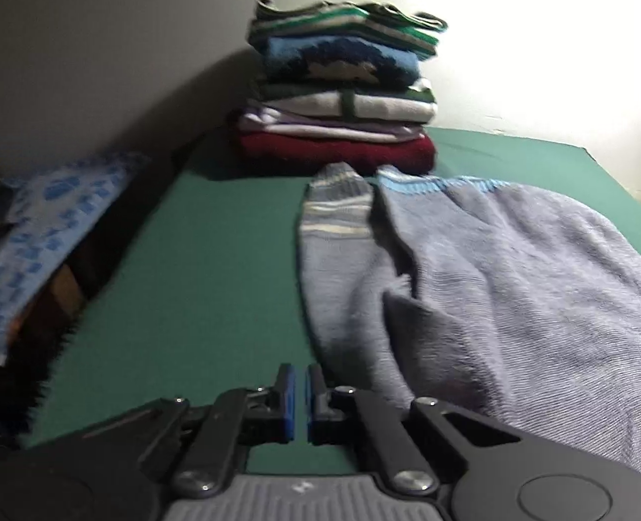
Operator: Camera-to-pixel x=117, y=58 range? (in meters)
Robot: 0.539 meters.
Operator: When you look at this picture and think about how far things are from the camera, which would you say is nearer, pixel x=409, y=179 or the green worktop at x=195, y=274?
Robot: The green worktop at x=195, y=274.
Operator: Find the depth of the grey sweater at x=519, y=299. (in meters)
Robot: 0.290 meters.
